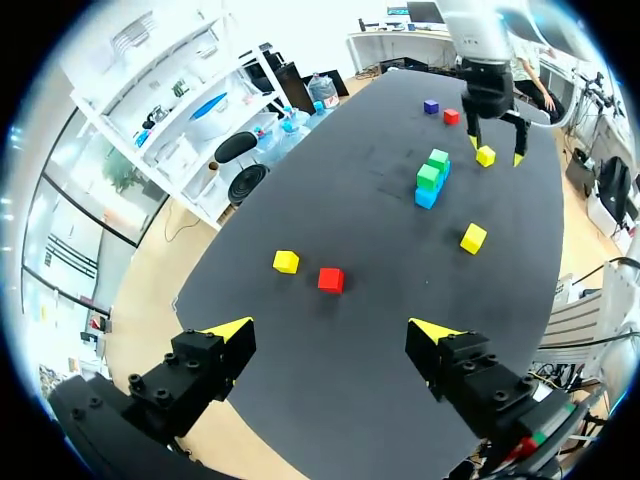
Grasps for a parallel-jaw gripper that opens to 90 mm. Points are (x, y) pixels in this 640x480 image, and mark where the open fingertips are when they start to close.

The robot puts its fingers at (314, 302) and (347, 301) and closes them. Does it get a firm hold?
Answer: No

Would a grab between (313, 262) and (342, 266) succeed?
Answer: No

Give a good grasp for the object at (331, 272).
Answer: [[311, 281], [356, 286]]

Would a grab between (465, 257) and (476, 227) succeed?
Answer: Yes

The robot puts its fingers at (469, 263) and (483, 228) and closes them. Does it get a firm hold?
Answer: Yes

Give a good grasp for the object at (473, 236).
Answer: [[458, 233], [484, 249]]

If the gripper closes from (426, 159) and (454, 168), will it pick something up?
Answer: Yes

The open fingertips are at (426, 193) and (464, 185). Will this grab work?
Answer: No

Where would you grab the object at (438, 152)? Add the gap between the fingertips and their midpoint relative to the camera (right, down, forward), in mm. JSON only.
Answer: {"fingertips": [[412, 181], [451, 175]], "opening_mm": 76, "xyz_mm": [179, -115, 324]}

